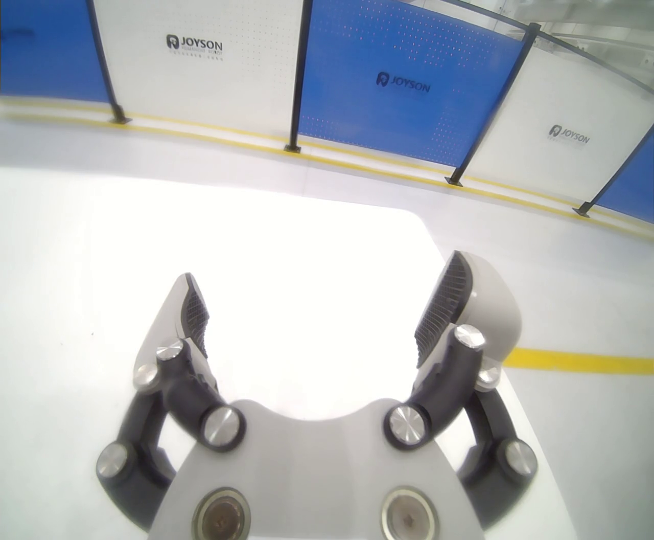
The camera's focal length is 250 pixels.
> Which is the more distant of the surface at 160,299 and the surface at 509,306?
The surface at 160,299 is further away.
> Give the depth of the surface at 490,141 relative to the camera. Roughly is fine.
Maybe 2.0m.
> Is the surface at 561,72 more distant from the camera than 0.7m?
Yes.
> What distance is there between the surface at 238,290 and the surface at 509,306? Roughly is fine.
It comes to 0.2m.
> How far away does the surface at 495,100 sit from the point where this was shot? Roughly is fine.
Somewhere near 1.7m.
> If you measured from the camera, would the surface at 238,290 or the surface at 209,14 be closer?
The surface at 238,290, it seems.
